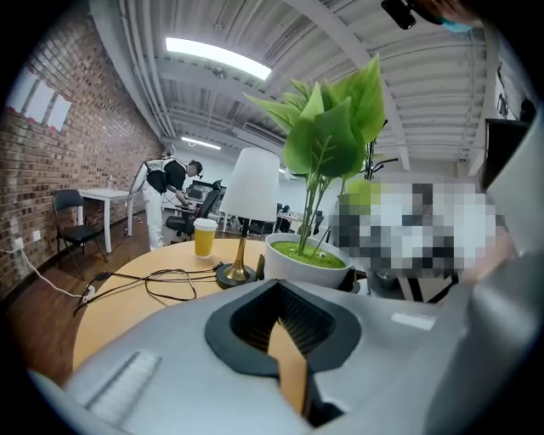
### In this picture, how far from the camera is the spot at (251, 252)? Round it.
Approximately 0.63 metres

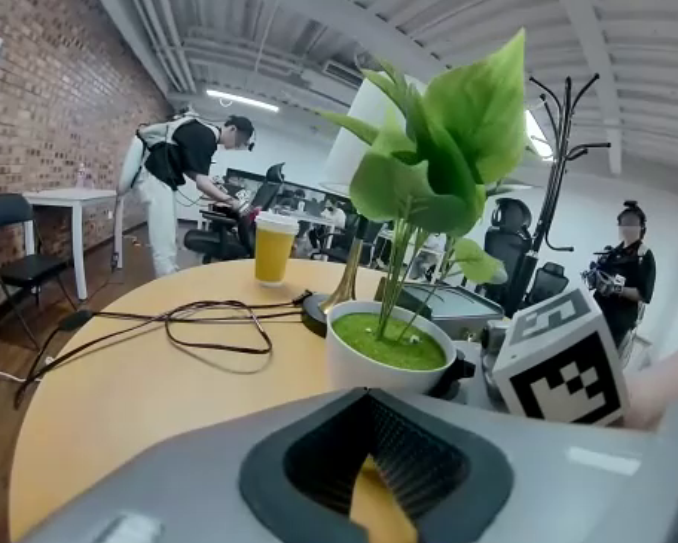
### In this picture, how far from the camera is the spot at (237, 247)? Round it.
Approximately 1.73 metres

